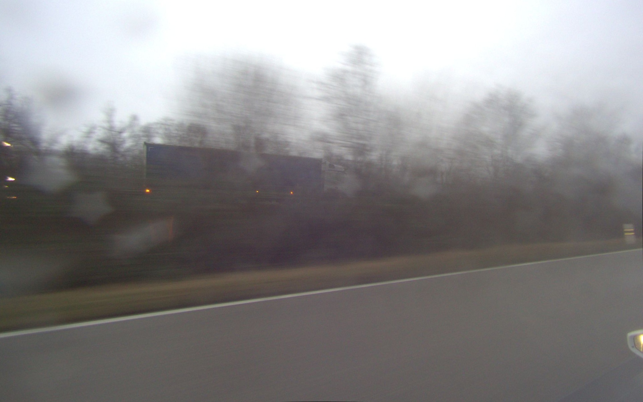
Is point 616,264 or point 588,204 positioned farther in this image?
point 588,204

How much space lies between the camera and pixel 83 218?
819 cm

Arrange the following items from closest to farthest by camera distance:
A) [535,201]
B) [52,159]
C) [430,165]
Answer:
[52,159] < [430,165] < [535,201]

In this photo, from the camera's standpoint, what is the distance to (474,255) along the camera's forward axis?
9471mm

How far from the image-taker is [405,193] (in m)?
13.8

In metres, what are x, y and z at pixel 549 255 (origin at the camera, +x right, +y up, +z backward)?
(6.78, -1.50, -9.92)

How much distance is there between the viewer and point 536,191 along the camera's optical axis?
17.9 m

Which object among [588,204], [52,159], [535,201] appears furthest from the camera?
[588,204]

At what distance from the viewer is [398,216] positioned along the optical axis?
1233 centimetres

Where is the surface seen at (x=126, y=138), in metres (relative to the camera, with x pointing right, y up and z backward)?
(-12.76, 4.01, -21.31)

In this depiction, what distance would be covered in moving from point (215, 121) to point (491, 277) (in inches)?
369

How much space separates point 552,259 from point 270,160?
8.98 metres

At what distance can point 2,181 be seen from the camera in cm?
712

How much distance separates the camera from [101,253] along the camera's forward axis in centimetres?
735

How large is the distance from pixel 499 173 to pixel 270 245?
15324mm

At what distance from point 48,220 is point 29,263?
7.07ft

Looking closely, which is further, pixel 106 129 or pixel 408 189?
pixel 106 129

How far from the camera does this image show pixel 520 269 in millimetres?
7736

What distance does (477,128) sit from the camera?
14.6 meters

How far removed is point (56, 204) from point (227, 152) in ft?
14.3

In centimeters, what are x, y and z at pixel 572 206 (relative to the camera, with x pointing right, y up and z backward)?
(1526, -15, -2026)

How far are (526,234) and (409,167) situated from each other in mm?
10216

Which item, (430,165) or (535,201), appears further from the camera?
(535,201)
